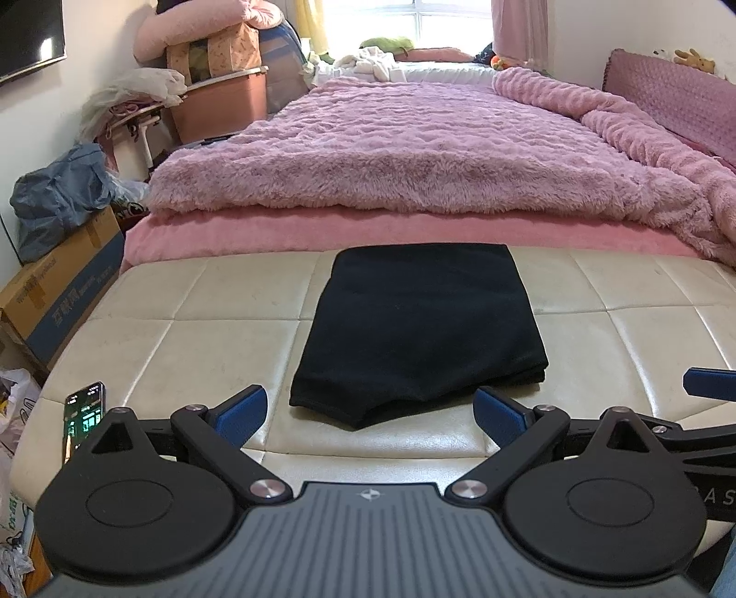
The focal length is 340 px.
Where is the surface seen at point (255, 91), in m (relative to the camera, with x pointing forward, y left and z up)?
(1.585, 0.646, 1.214)

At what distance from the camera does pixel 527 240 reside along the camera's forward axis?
498 millimetres

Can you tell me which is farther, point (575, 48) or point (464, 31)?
point (464, 31)

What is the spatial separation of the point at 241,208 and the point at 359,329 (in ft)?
1.162

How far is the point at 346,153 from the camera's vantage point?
526 mm

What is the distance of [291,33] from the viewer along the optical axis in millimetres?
1598

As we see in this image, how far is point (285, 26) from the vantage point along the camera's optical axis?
5.060ft

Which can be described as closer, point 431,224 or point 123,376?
point 123,376

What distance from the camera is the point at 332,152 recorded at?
20.84 inches

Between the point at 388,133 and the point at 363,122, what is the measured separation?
0.826ft

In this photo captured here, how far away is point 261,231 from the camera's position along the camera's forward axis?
0.545m

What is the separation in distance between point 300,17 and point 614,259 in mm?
2269

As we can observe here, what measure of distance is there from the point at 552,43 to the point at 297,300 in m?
2.404

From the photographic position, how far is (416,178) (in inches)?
20.63

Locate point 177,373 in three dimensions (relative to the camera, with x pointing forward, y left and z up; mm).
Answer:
(353, 227, -81)

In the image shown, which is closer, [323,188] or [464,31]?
[323,188]

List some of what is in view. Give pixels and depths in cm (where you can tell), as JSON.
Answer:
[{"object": "black pants", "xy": [421, 329], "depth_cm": 35.5}, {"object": "cream tufted bench", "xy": [184, 331], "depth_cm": 41.0}, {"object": "phone", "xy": [84, 416]}]

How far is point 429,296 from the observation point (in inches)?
15.74
